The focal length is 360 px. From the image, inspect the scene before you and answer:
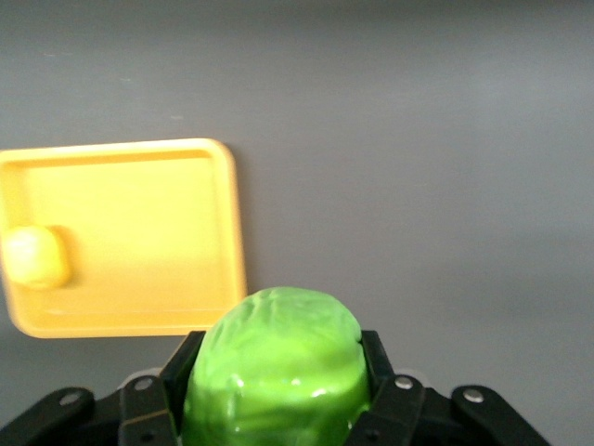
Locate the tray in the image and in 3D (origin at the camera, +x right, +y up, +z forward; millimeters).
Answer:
[139,321], at (-230, -141, 515)

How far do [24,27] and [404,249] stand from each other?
58.0cm

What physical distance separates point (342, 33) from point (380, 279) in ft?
1.068

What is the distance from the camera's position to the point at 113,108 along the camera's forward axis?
47.6 cm

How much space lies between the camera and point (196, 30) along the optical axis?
1.494ft

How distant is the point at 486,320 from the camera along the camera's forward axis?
506 mm

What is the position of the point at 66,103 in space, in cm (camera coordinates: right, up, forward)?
(-31.3, 16.2, 47.8)

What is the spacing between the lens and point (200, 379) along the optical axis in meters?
0.117

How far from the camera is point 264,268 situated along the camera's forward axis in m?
0.506

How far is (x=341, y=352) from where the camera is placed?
0.386ft

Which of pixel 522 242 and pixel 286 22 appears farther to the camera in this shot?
pixel 522 242

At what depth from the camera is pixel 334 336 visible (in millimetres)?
121

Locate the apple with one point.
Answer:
[274,373]

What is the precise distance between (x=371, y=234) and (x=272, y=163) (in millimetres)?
166

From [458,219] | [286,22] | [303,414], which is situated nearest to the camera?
[303,414]

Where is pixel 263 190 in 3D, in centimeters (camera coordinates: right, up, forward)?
(-4.9, 4.5, 48.7)

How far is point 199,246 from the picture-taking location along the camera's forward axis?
50.2 cm

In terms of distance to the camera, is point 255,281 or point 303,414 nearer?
point 303,414

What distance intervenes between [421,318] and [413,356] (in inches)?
2.36
